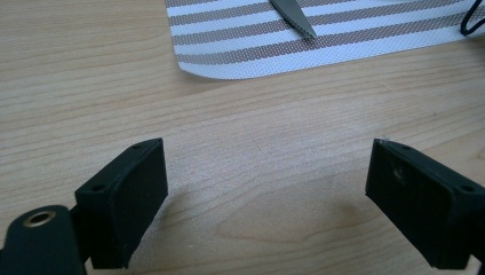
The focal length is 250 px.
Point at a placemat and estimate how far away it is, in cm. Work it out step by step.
Location: (238, 42)
Opposite edges: (173, 39), (460, 39)
Span in the image = 460 - 173 = 287 px
True span ≈ 19.4 cm
Depth = focal length * true span / span in the image = 250 * 19.4 / 287 = 16.9 cm
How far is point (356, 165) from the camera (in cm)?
11.9
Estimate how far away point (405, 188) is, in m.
0.075
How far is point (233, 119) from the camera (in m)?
0.131
